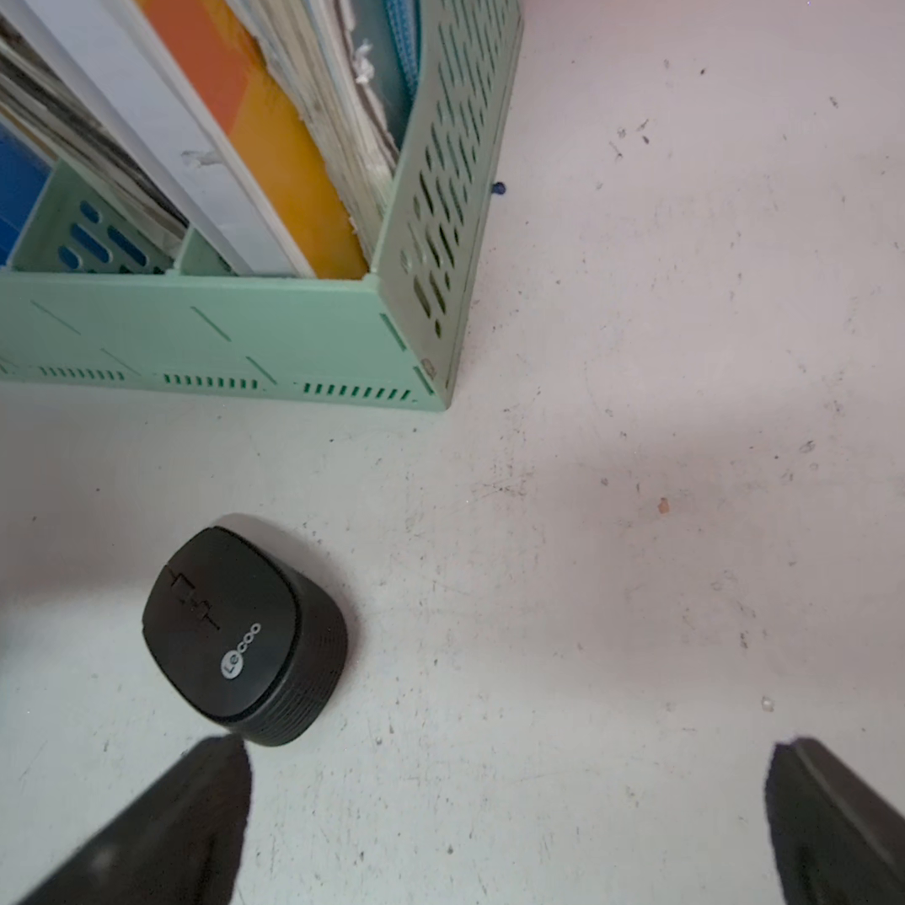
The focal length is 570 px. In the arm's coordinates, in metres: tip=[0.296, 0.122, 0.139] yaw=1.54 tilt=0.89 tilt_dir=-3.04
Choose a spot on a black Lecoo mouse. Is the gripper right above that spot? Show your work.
Black Lecoo mouse: at (244, 636)
Going straight down, the gripper lands at: (577, 745)
Gap right in the image ≈ -0.125 m
Gap up in the image ≈ 0.035 m
Image right, in the arm's axes = (cos(yaw), sin(yaw)) = (cos(1.54), sin(1.54)) = (0.031, 1.000)
Image up, in the arm's axes = (-sin(yaw), cos(yaw)) = (-1.000, 0.031)
Move = gap right × image right + gap up × image up = -0.125 × (0.031, 1.000) + 0.035 × (-1.000, 0.031) = (-0.039, -0.124) m
New position = tip + move = (0.296, 0.122) + (-0.039, -0.124) = (0.257, -0.002) m
Length of the move = √((-0.039)² + (-0.124)²) = 0.130 m
Lined up (within 0.02 m)? 0.130 ≥ 0.02, so no
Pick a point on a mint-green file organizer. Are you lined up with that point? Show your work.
Mint-green file organizer: at (174, 323)
Going straight down, the gripper lands at: (577, 745)
Gap right in the image ≈ -0.157 m
Gap up in the image ≈ 0.147 m
Image right, in the arm's axes = (cos(yaw), sin(yaw)) = (cos(1.54), sin(1.54)) = (0.031, 1.000)
Image up, in the arm's axes = (-sin(yaw), cos(yaw)) = (-1.000, 0.031)
Move = gap right × image right + gap up × image up = -0.157 × (0.031, 1.000) + 0.147 × (-1.000, 0.031) = (-0.152, -0.152) m
New position = tip + move = (0.296, 0.122) + (-0.152, -0.152) = (0.144, -0.030) m
Length of the move = √((-0.152)² + (-0.152)²) = 0.215 m
Lined up (within 0.02 m)? 0.215 ≥ 0.02, so no
